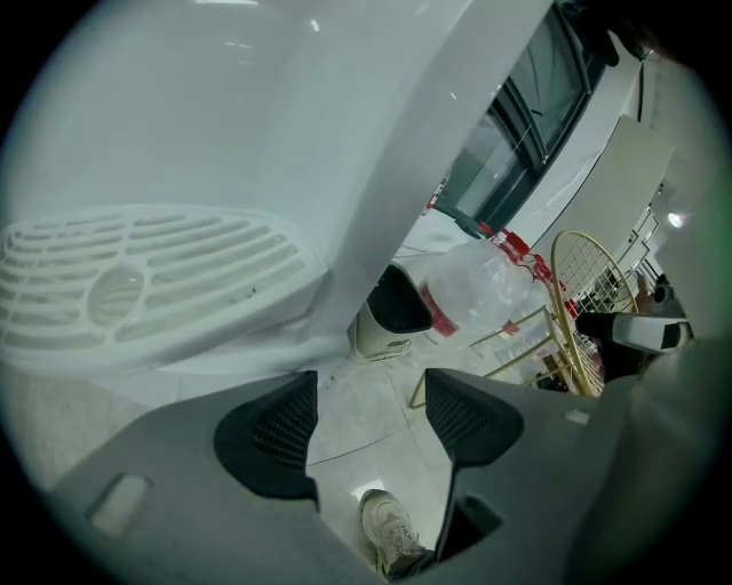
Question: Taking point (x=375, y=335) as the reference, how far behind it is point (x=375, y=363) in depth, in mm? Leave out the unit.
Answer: 153

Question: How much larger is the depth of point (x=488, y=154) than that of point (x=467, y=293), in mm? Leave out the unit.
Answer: 391

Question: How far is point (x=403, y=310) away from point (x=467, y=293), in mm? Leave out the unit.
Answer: 201

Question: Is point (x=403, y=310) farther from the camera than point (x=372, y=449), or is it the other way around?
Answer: point (x=403, y=310)

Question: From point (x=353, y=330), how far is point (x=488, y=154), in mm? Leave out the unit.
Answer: 1286

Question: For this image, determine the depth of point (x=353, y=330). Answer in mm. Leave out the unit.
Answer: 439

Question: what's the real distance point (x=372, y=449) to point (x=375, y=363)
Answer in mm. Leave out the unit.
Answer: 256

